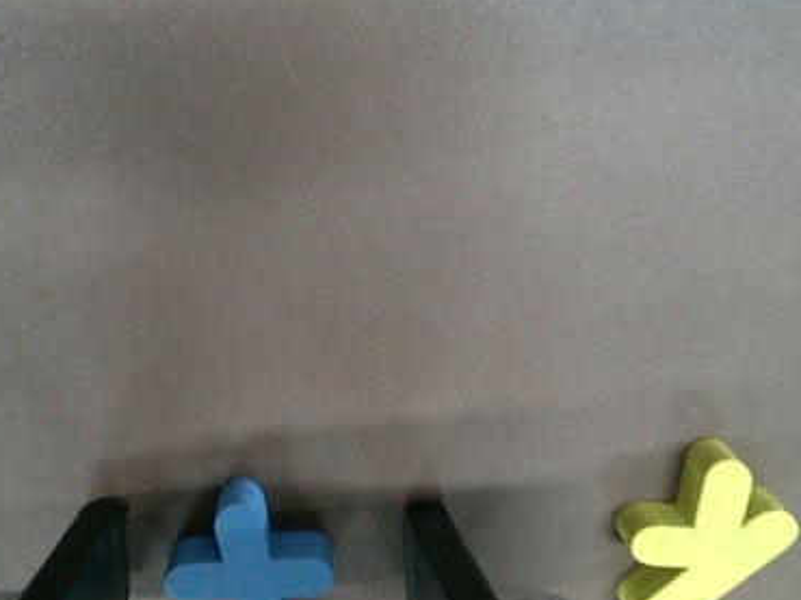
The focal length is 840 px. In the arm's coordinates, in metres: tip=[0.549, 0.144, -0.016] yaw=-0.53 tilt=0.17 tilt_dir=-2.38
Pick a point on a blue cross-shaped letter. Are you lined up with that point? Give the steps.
Blue cross-shaped letter: at (250, 562)
Going straight down, the gripper lands at: (265, 542)
Error right in the image ≈ -0.001 m
Error up in the image ≈ 0.009 m (measured parallel to the ground, though from here the point appears below the landing spot)
Image right, in the arm's axes = (cos(yaw), sin(yaw)) = (cos(-0.53), sin(-0.53)) = (0.863, -0.506)
Image up, in the arm's axes = (-sin(yaw), cos(yaw)) = (0.506, 0.863)
Move = error right × image right + error up × image up = -0.001 × (0.863, -0.506) + 0.009 × (0.506, 0.863) = (0.004, 0.008) m
Target = tip + move = (0.549, 0.144) + (0.004, 0.008) = (0.553, 0.152) m
Distance to move = √(0.004² + 0.008²) = 0.009 m
Lined up (within 0.02 m)? 0.009 < 0.02, so yes
